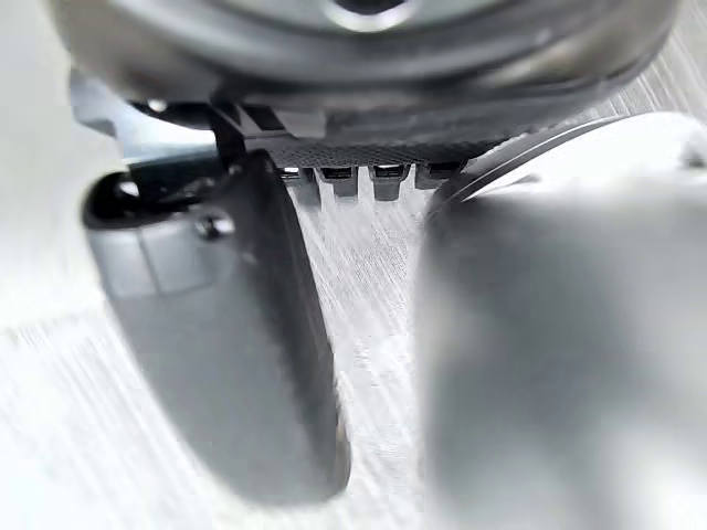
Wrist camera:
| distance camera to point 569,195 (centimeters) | 13.9 |
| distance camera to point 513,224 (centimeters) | 13.2 |
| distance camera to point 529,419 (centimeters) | 9.7 |
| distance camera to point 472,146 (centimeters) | 8.1 |
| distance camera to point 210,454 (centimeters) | 6.9 |
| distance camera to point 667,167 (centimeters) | 14.9 |
